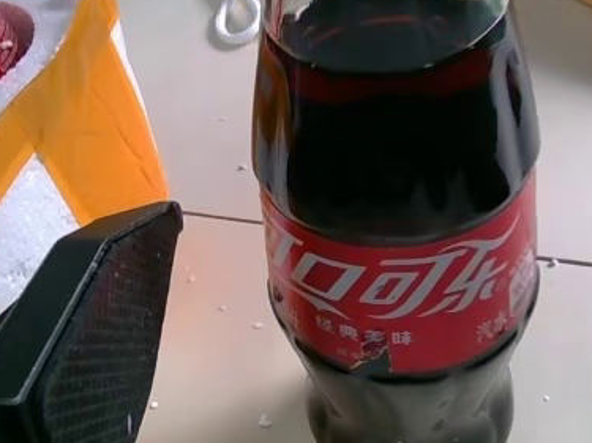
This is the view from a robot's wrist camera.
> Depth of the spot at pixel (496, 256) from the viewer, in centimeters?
10.2
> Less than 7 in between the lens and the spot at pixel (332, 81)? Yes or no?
yes
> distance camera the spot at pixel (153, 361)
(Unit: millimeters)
90
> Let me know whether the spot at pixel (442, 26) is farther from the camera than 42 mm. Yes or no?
yes
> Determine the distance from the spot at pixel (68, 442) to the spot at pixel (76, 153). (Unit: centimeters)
12.0
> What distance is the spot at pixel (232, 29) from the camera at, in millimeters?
351
